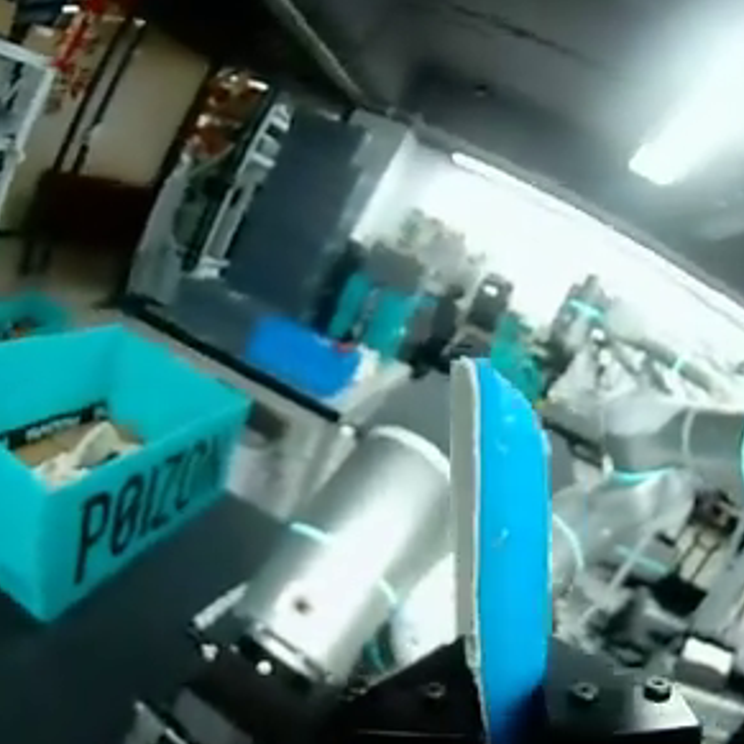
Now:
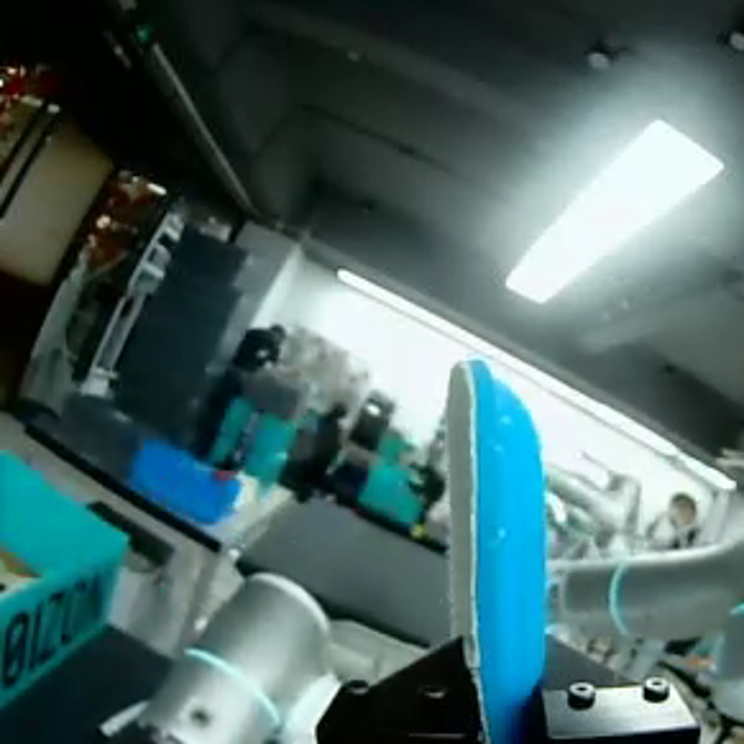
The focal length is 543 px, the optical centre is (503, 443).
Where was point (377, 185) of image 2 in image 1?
[489, 68]
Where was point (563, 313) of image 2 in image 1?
[684, 198]
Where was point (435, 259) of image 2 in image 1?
[554, 141]
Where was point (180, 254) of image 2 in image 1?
[289, 141]
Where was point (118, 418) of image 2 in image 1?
[233, 297]
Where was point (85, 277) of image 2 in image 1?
[190, 172]
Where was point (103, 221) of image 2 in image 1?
[204, 119]
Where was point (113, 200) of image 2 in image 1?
[214, 98]
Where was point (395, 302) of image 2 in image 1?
[512, 185]
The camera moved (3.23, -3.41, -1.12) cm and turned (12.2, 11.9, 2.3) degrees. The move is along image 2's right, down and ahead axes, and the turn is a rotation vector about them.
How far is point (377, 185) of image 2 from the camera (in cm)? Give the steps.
Same point in image 1: (489, 68)
Lens distortion: too large to triangulate
Estimated depth ≈ 383.8 cm
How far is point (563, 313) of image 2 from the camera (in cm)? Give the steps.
Same point in image 1: (684, 198)
Lens distortion: too large to triangulate
Estimated depth ≈ 441.3 cm
